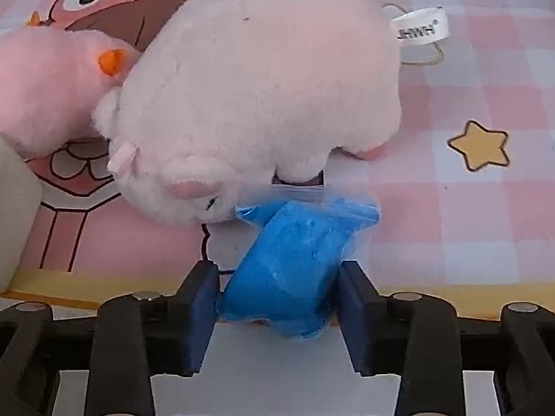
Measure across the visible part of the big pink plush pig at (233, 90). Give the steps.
Physical size ≈ 9.7 cm
Opposite edges: (108, 144), (391, 23)
Size in pixels = √((391 − 108)² + (144 − 23)²) = 308 px
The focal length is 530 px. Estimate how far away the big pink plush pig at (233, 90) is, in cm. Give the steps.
Depth = focal length × physical size ÷ size in pixels = 530 × 9.7 ÷ 308 = 16.7 cm
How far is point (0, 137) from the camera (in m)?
0.18
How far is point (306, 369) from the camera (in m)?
0.15
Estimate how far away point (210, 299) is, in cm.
11.9
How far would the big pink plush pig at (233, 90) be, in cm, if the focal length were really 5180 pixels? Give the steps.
Depth = focal length × physical size ÷ size in pixels = 5180 × 9.7 ÷ 308 = 163.1 cm
